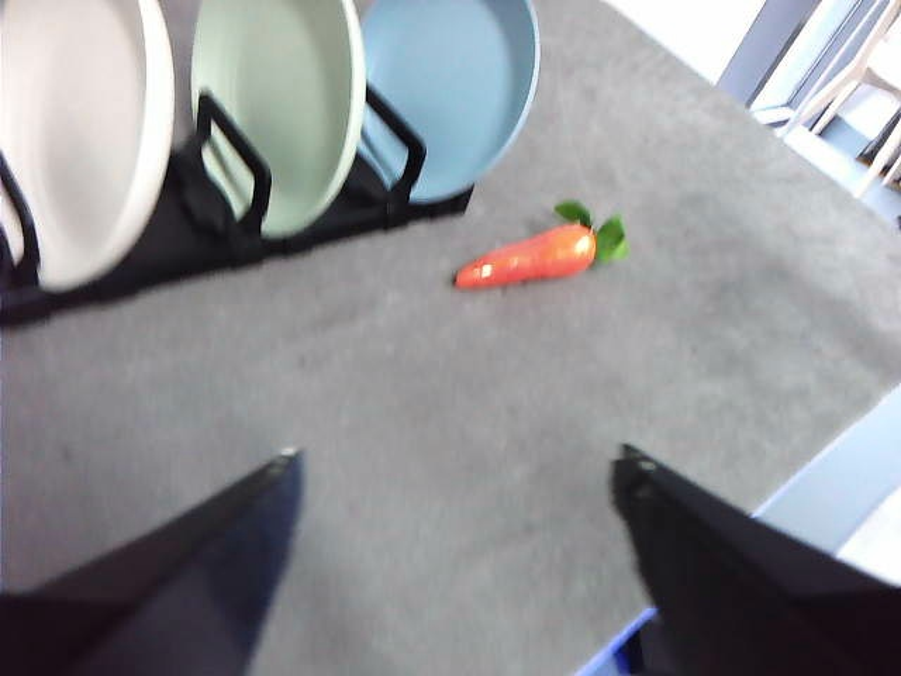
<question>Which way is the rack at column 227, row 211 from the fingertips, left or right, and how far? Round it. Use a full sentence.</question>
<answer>Measured sideways from the fingers, the position of the rack at column 227, row 211 is 18 cm to the left.</answer>
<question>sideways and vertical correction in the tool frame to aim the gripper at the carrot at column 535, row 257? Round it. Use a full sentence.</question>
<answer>In gripper coordinates, pointing the fingers straight at the carrot at column 535, row 257 calls for a shift of 6 cm to the right and 6 cm down.</answer>
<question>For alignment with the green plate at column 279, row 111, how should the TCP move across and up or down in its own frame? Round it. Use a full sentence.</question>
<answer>The sideways and vertical offset from the gripper's axis to the green plate at column 279, row 111 is 14 cm to the left and 6 cm up.</answer>
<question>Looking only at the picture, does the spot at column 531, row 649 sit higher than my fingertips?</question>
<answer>No.</answer>
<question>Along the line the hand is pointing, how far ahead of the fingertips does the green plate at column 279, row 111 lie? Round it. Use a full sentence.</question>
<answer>The forward distance from the fingertips along the gripper's axis to the green plate at column 279, row 111 is 42 cm.</answer>
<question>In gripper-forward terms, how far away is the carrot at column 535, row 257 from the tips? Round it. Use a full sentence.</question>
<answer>For the fingertips to be even with the carrot at column 535, row 257, the arm must advance 44 cm.</answer>
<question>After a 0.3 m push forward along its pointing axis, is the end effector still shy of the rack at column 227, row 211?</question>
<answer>Yes</answer>
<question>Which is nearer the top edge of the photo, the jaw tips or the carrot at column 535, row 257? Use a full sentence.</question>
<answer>The carrot at column 535, row 257 is nearer the top of the photo than the jaw tips.</answer>
